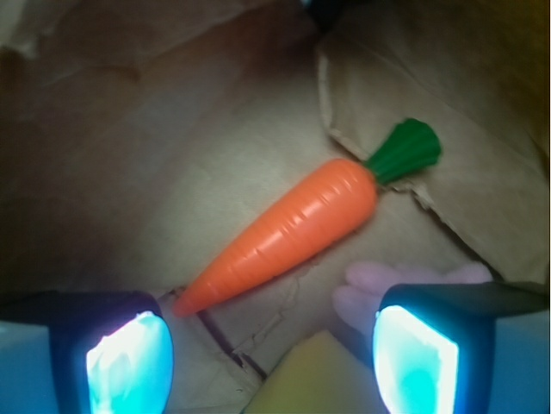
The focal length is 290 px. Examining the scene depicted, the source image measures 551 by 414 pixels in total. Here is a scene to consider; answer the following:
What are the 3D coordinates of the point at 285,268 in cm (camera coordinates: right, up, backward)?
(0.9, -2.3, -11.2)

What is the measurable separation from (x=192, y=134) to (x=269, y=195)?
44mm

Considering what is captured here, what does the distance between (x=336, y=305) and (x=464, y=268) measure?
0.06 m

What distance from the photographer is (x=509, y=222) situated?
117 millimetres

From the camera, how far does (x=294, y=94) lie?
5.28 inches

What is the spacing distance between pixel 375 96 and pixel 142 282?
0.445 ft

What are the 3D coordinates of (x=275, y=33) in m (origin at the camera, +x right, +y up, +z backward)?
(0.006, 0.083, -0.129)

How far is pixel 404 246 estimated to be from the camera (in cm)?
12.3

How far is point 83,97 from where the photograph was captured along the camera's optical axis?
0.09m

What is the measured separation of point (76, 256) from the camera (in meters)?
0.12

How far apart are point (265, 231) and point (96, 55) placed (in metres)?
0.08

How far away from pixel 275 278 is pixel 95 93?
9.7cm

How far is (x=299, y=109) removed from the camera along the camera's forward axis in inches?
5.25

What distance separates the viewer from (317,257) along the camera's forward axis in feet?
0.41

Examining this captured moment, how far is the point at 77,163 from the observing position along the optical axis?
10.0 centimetres

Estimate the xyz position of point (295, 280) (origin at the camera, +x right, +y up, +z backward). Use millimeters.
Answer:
(15, -30, -123)

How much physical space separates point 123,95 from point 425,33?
0.13m

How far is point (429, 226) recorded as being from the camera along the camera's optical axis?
12.4 cm

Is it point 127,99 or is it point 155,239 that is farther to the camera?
point 155,239
